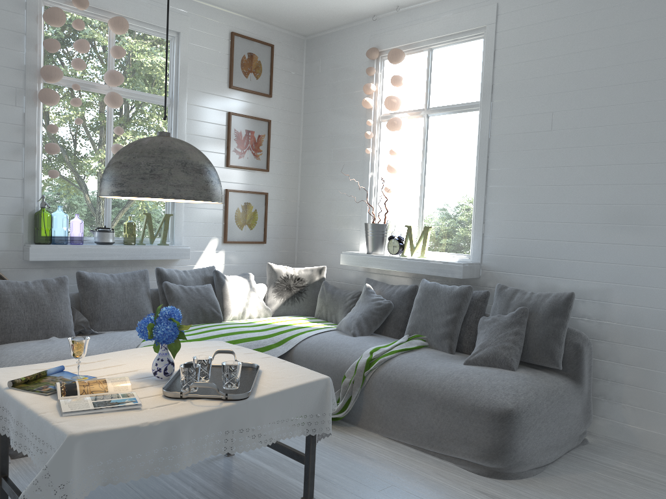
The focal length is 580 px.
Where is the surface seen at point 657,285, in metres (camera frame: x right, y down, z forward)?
(2.33, 0.18, 4.13)

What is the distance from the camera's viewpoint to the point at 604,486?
349cm

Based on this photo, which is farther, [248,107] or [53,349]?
[248,107]

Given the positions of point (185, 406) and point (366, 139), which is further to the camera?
point (366, 139)

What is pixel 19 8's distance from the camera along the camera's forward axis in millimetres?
4661

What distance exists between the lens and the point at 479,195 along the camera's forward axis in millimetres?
5138

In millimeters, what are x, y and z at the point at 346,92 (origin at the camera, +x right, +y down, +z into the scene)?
(153, -1832, 6307)

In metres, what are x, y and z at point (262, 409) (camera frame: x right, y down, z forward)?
(-0.32, 0.69, 2.64)

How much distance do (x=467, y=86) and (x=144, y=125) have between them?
10.1 ft

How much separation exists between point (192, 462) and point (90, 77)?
406 cm

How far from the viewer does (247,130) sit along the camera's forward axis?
6.28 meters

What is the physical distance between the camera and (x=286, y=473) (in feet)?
11.4

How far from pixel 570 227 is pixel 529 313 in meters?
0.83

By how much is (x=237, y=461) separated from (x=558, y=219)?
10.1 ft

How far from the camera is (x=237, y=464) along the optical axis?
11.7 ft

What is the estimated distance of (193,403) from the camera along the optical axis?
2.49 meters

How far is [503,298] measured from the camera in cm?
450

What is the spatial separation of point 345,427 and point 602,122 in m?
3.02

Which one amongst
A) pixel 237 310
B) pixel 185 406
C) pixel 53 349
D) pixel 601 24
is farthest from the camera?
pixel 237 310

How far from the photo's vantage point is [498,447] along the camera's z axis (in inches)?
139

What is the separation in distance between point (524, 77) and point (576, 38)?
19.1 inches

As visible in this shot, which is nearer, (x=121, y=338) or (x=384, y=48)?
(x=121, y=338)

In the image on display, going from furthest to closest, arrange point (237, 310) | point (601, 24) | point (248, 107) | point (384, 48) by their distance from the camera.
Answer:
1. point (248, 107)
2. point (384, 48)
3. point (237, 310)
4. point (601, 24)
